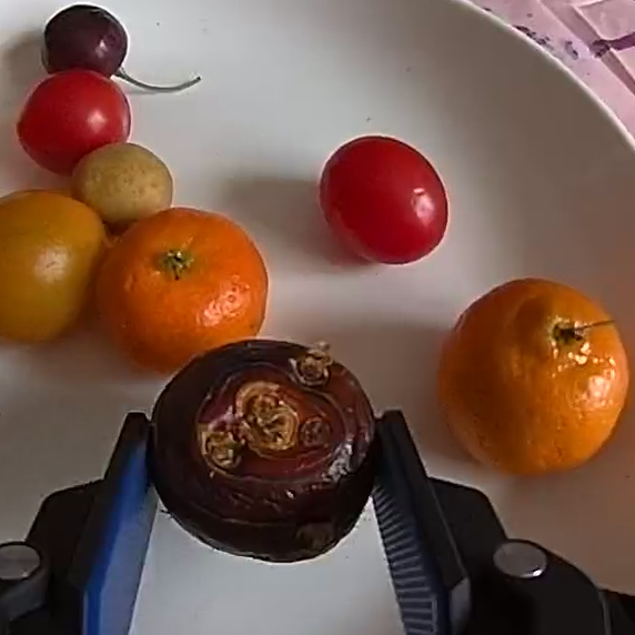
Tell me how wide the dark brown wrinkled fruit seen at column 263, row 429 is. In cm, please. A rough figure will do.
4 cm
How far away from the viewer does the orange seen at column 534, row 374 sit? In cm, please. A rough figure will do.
12 cm
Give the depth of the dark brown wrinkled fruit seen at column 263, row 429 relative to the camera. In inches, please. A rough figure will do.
4 in
